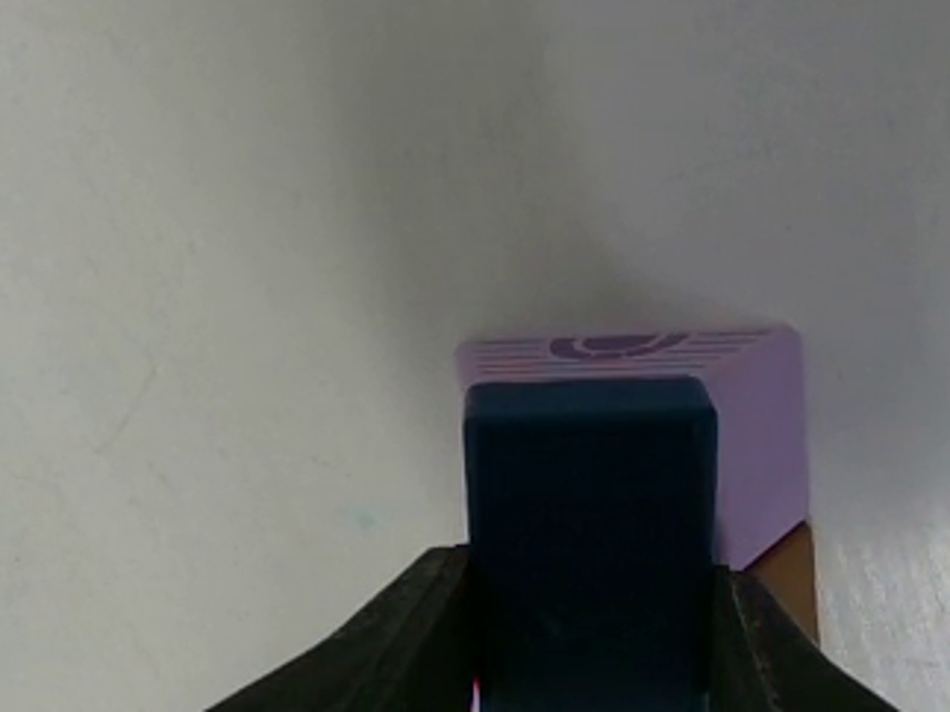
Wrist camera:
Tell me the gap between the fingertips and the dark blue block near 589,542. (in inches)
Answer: 0.5
